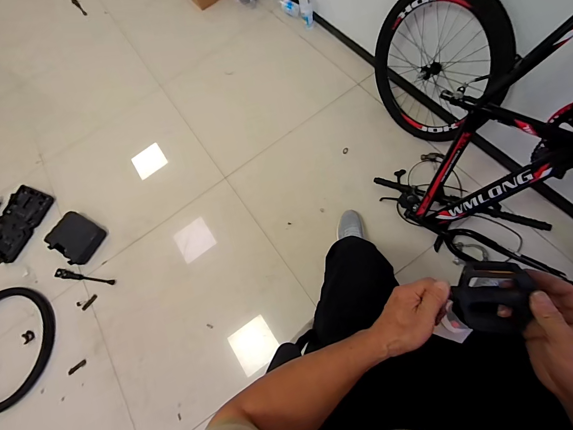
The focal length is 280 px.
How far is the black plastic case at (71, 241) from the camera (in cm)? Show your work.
Edges: (57, 223), (95, 252)
True size ≈ 23.2 cm
Size in pixels = √((95 − 57)² + (252 − 223)²) = 48 px
Distance = focal length × true size ÷ size in pixels = 280 × 23.2 ÷ 48 = 135.3 cm
